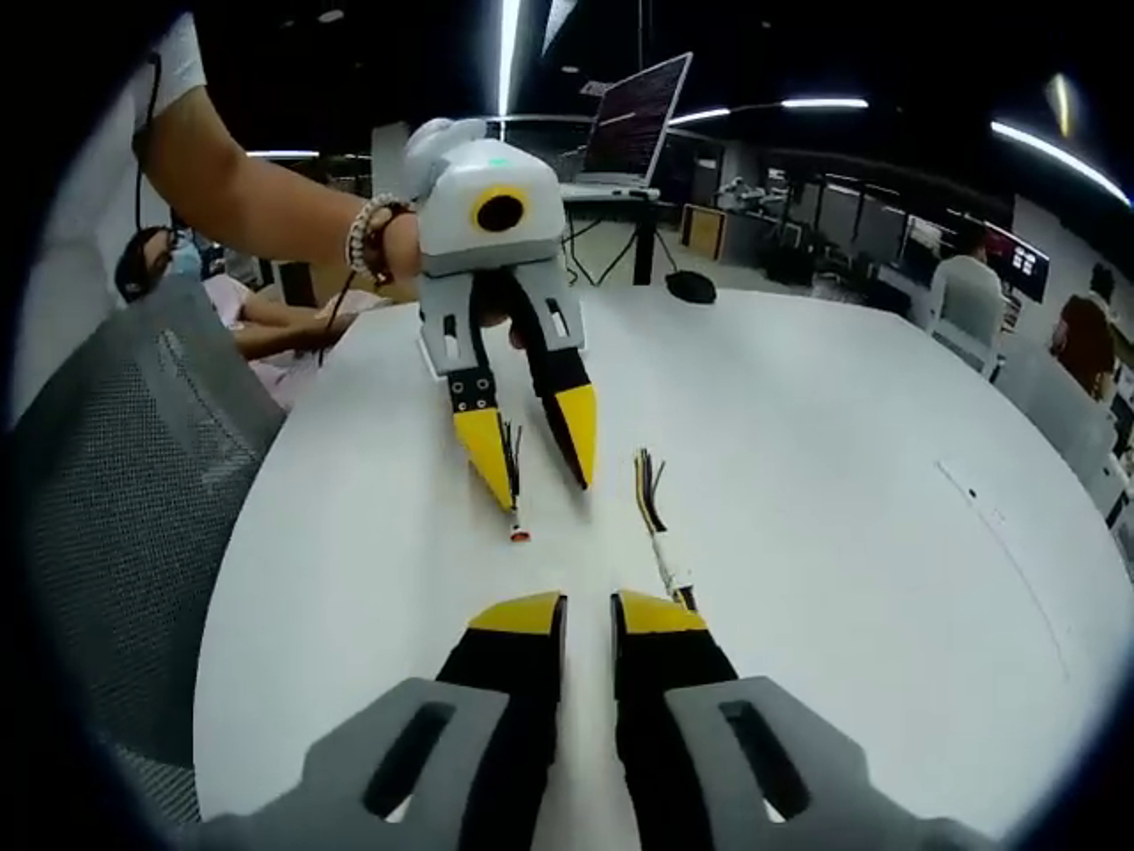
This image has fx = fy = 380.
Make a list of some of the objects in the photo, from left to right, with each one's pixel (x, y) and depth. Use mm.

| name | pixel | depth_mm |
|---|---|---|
| beaded bracelet | [357, 240] | 195 |
| laptop | [624, 146] | 477 |
| white cable connector | [674, 575] | 164 |
| small wire bundle | [677, 582] | 160 |
| black computer mouse | [688, 286] | 505 |

